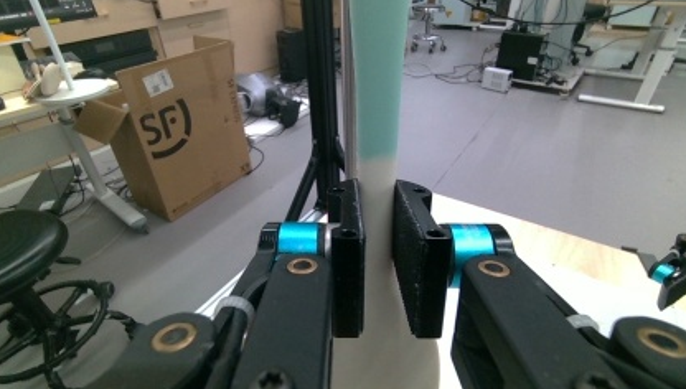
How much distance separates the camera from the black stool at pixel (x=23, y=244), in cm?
85.8 cm
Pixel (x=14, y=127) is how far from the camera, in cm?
142.6 cm
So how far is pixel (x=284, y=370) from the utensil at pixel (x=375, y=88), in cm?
6.4 cm
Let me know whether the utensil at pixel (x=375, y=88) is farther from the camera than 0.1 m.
No
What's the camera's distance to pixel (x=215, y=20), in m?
2.692 m
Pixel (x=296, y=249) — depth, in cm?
8.1 cm
